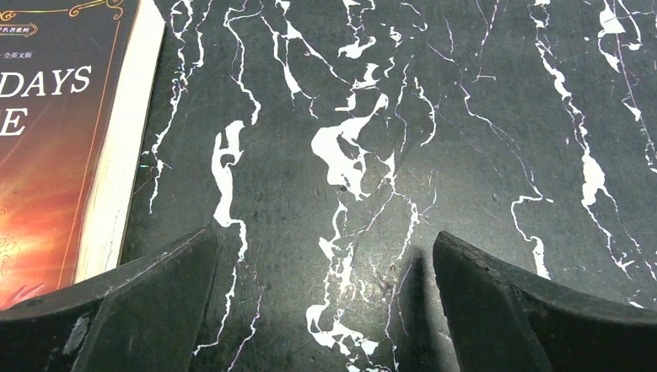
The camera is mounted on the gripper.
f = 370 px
the point at (17, 245) z distance from camera: 13.3 cm
measured depth of the point at (471, 299): 10.6 cm
the point at (387, 14) depth estimate: 20.7 cm
est. distance the point at (387, 14) to the point at (3, 163): 19.7 cm
range to the point at (85, 174): 13.8 cm
lens-to-point at (69, 84) distance: 15.6 cm
the point at (3, 163) observed depth: 14.8 cm
range the point at (471, 299) to the point at (368, 101): 11.2 cm
